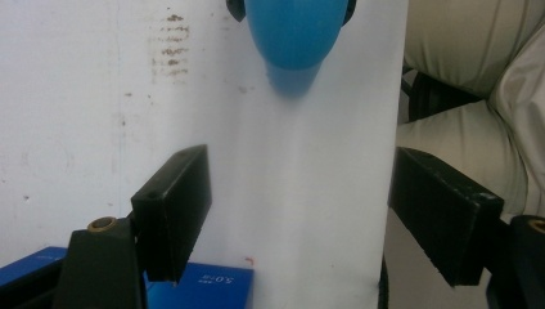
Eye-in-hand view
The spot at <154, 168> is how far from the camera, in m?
0.307 m
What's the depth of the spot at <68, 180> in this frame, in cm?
31.4 cm
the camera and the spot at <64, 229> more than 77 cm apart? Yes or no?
no
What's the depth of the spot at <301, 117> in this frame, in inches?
11.5 in
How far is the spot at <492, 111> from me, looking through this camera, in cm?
42.5 cm
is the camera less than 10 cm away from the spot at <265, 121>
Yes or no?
no
